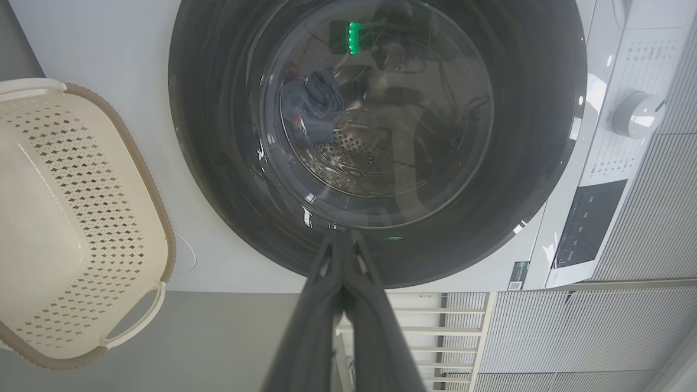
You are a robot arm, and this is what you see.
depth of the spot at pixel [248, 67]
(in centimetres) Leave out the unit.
34.0
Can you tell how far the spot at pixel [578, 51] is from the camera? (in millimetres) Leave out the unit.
280
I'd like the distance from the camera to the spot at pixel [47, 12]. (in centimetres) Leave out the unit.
34.1
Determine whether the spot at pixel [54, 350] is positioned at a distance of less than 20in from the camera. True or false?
true
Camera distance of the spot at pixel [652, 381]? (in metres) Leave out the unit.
0.760
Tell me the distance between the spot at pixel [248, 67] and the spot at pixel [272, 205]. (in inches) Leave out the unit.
7.2
